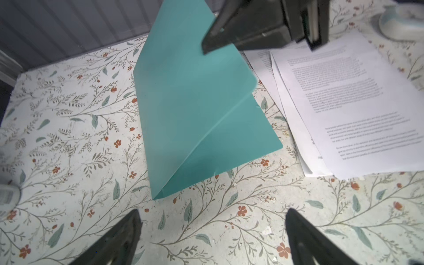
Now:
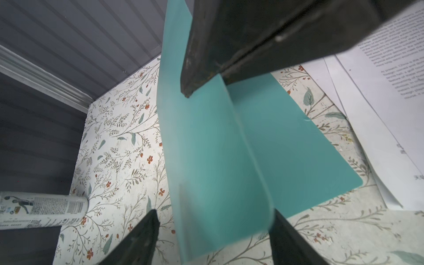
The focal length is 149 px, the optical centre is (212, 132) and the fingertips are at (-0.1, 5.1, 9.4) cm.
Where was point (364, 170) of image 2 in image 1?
[294, 154]
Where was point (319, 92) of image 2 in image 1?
[271, 101]
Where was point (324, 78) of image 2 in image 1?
[274, 92]
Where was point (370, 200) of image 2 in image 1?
[297, 172]
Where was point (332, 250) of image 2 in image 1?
[275, 206]
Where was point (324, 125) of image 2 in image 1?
[273, 124]
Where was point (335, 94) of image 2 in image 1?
[281, 104]
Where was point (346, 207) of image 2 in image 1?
[284, 177]
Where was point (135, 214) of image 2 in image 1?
[98, 199]
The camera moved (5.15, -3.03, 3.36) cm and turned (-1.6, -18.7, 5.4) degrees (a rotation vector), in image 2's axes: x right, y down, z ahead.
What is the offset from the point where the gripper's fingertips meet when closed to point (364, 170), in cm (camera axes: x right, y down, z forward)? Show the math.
Match in image 1: (294, 154)
Lens distortion: small
With the camera's turn undone = (294, 154) rotated by (1.6, 18.7, -5.4) degrees = (376, 143)
Shift in y = 143 - 170 = -27 px
Pixels from centre = 143 - 132 = 11 px
Depth = (focal length * move down - pixels from centre * move ahead) / shift = (149 * (-3.03) - 11 * 3.36) / (-27) = (-451.47 - 36.96) / (-27) = -488.43 / (-27) = 18.1 cm
Right of the camera ~ 18.5 cm
Down from the camera ~ 4.4 cm
From the fingertips = (right, down, depth) - fingertips = (18.5, 4.4, 18.1) - (-0.1, 5.1, 9.4) = (18.6, -0.7, 8.7) cm
Between the fingers? no
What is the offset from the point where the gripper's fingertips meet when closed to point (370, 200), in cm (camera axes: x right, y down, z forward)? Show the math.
Match in image 1: (297, 172)
Lens distortion: small
With the camera's turn undone = (297, 172) rotated by (1.6, 18.7, -5.4) degrees = (384, 166)
Shift in y = 166 - 200 = -34 px
Pixels from centre = 166 - 132 = 34 px
Depth = (focal length * move down - pixels from centre * move ahead) / shift = (149 * (-3.03) - 34 * 3.36) / (-34) = (-451.47 - 114.24) / (-34) = -565.71 / (-34) = 16.6 cm
Right of the camera ~ 17.8 cm
Down from the camera ~ 7.2 cm
From the fingertips = (right, down, depth) - fingertips = (17.8, 7.2, 16.6) - (-0.1, 5.1, 9.4) = (17.9, 2.1, 7.2) cm
Between the fingers? no
